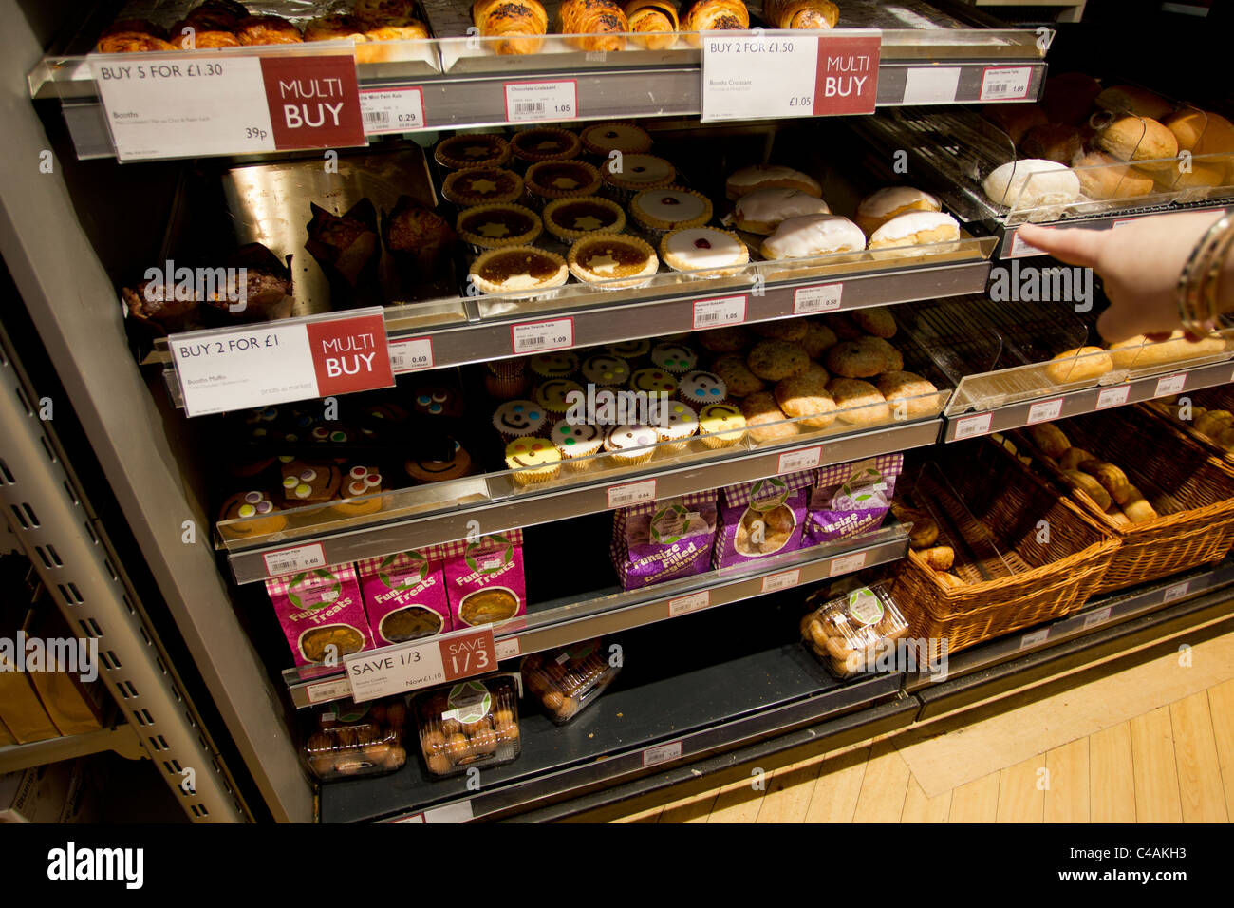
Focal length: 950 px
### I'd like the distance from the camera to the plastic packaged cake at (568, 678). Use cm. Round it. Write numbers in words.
One hundred fifty-one centimetres

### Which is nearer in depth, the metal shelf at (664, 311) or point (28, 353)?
Point (28, 353)

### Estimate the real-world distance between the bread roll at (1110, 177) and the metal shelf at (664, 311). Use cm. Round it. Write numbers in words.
Sixty-seven centimetres

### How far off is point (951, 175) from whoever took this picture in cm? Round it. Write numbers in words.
One hundred thirty-one centimetres

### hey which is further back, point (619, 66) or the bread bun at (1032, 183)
The bread bun at (1032, 183)

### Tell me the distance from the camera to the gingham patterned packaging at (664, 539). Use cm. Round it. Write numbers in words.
One hundred thirty-eight centimetres

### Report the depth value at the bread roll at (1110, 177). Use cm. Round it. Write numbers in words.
One hundred thirty centimetres

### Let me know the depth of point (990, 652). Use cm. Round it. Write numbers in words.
One hundred sixty-four centimetres

